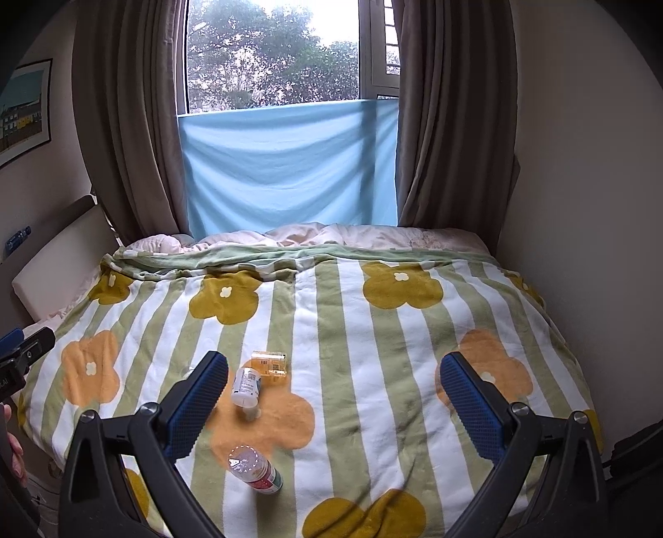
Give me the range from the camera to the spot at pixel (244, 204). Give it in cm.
119.9
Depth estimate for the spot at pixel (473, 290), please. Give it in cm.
69.2
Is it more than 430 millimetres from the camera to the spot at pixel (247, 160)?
yep
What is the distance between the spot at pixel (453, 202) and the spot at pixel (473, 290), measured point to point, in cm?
57.0
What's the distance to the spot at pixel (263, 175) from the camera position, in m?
1.121
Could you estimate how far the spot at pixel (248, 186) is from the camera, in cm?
114.5
